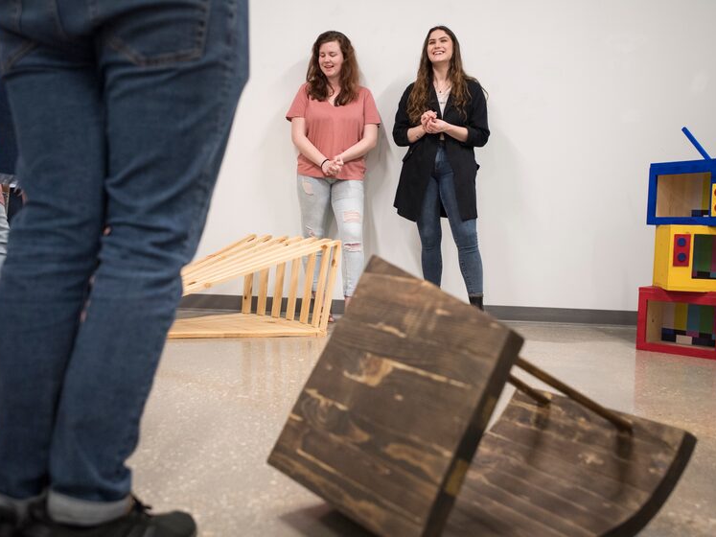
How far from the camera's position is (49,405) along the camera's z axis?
2.44 feet

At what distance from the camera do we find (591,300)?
3.45m

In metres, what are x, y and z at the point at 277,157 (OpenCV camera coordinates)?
(-0.44, -0.61, 3.74)

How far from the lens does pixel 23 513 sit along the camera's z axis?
0.75 m

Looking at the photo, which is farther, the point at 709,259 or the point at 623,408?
the point at 709,259

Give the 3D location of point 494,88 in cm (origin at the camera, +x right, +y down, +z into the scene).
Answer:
(70, -92, 349)

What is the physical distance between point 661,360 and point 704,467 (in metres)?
1.26

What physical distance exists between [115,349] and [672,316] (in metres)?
2.54

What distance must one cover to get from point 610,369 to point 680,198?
90 centimetres

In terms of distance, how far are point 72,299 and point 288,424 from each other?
1.36 feet

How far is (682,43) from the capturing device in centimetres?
331

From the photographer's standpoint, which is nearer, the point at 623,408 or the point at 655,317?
the point at 623,408

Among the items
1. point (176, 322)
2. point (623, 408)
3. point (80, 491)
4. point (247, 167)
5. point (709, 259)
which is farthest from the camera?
point (247, 167)

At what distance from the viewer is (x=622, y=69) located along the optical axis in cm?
337

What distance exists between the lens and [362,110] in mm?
3469

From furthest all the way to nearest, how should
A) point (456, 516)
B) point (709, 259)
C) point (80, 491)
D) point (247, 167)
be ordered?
point (247, 167), point (709, 259), point (456, 516), point (80, 491)

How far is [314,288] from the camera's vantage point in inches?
141

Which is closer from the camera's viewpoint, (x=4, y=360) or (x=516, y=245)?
(x=4, y=360)

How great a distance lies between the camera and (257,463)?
4.25 ft

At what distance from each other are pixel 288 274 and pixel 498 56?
1590 millimetres

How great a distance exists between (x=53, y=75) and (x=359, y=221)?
2714mm

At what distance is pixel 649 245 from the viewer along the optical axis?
11.1ft

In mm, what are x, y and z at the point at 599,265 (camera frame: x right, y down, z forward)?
(1218, -17, 3437)
